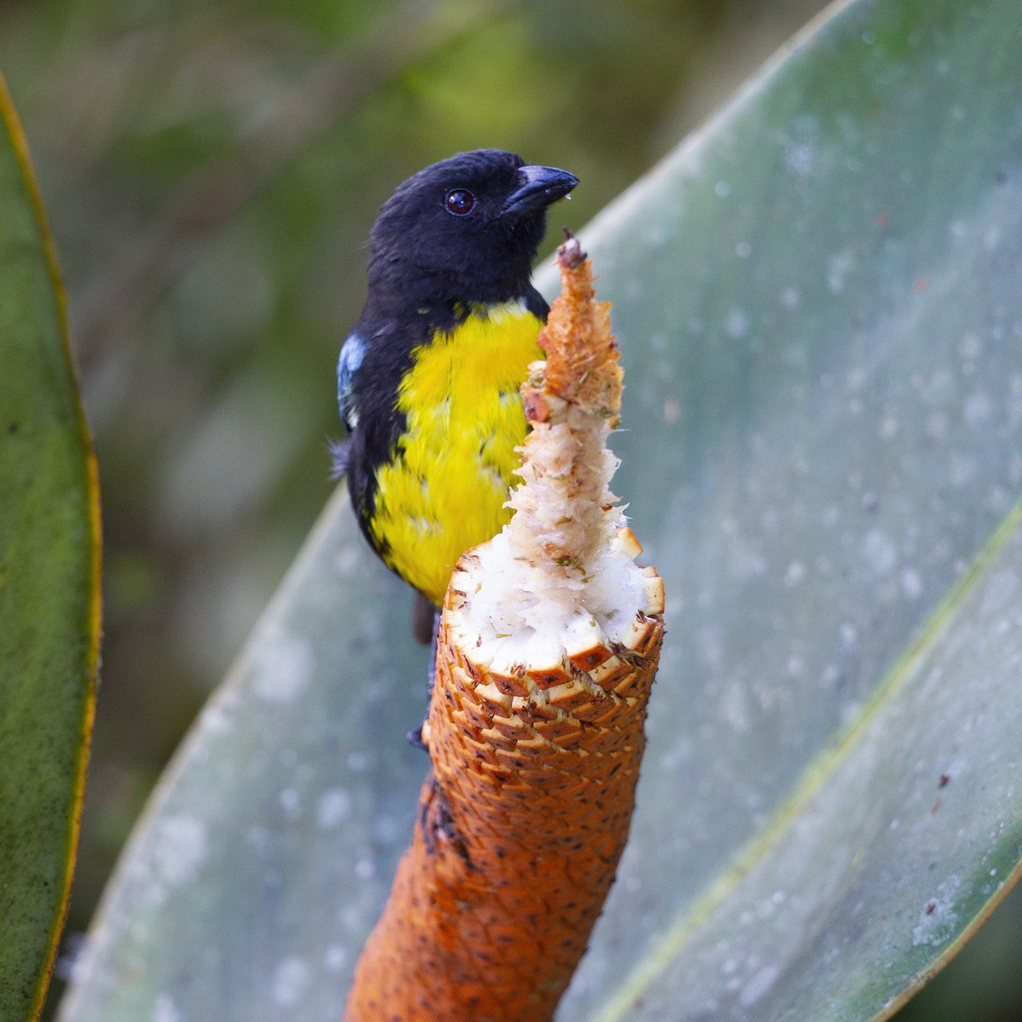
Along the viewing direction, how far away is the spot at pixel (75,705)? A rough figure will do.

0.27m

Find the depth of the bird at (444,362). A rough figure will do.

0.37m

Can you tell how far the spot at pixel (838,641) is from the camera? A rough figure will do.

0.36m

What depth does the camera see the spot at pixel (982,789) at? A rough figure will do.

0.29m

Check: the spot at pixel (958,134) nearer than 0.2m to camera? Return a boolean.

false

